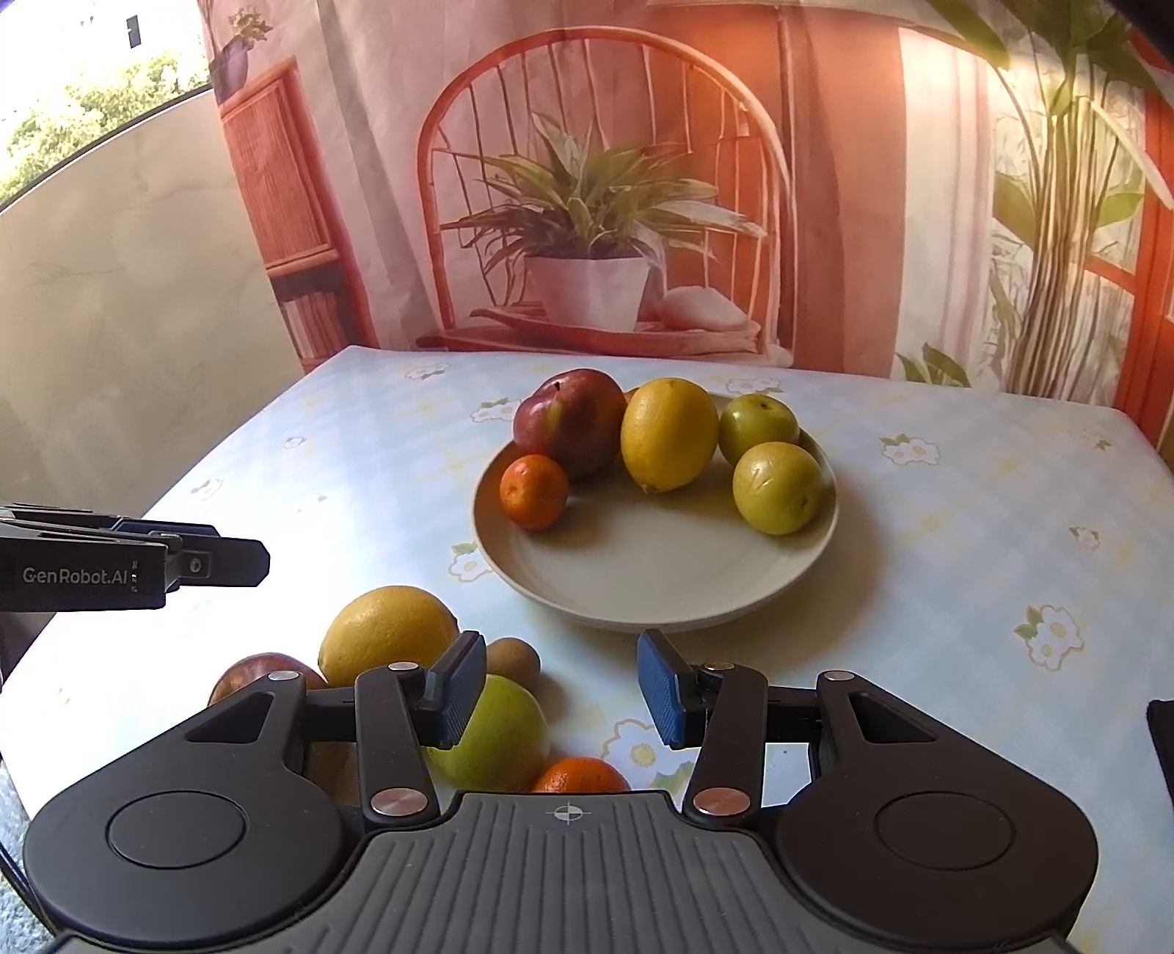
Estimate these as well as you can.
the orange fruit at x=532, y=488 est. width (centimetres): 3.8
foreground pick, the orange fruit at x=532, y=488 vs the green round fruit at x=776, y=478: green round fruit
the apple at x=572, y=419 / the orange fruit at x=532, y=488 distance (centimetres): 4.5
